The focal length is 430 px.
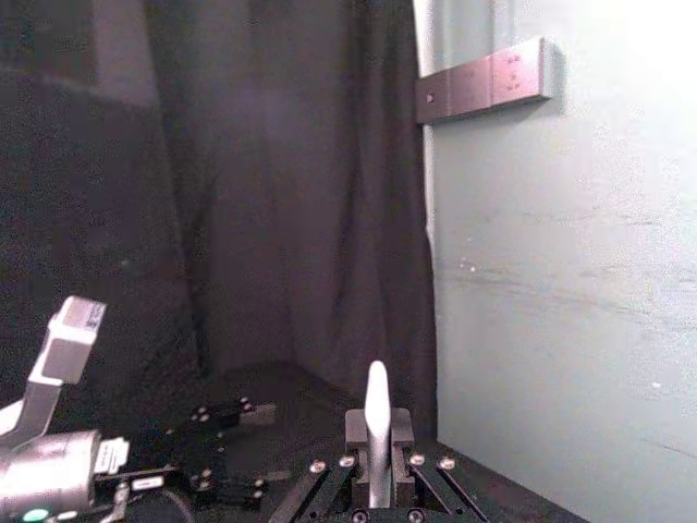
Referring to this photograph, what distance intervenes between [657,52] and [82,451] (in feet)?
2.613

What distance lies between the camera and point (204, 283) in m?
0.807

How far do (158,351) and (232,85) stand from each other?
1.645ft

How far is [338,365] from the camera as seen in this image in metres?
0.934

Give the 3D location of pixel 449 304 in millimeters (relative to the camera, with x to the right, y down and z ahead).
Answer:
(216, 90, 914)

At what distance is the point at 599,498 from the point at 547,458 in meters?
0.095

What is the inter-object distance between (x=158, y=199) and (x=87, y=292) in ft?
0.632

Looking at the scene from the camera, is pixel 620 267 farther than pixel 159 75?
No

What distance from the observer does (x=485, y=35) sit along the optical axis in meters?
0.765

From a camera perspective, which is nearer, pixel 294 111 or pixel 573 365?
pixel 573 365

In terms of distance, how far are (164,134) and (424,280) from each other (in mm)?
566

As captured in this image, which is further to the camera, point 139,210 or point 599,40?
point 139,210

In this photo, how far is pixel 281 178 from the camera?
0.833 m

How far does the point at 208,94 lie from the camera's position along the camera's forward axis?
2.478 feet

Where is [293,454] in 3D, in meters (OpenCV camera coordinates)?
(-0.071, 0.251, 0.556)

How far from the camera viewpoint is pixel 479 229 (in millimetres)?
833

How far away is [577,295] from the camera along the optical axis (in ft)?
2.292

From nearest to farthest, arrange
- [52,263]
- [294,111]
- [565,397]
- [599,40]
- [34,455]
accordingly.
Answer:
1. [34,455]
2. [599,40]
3. [52,263]
4. [565,397]
5. [294,111]

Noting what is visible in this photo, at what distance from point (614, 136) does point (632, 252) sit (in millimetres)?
173

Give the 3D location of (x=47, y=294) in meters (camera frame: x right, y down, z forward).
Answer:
(-0.482, 0.052, 0.682)

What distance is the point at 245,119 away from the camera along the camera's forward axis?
2.585 ft

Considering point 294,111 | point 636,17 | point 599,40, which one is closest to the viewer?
point 636,17

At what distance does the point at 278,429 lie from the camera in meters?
0.621
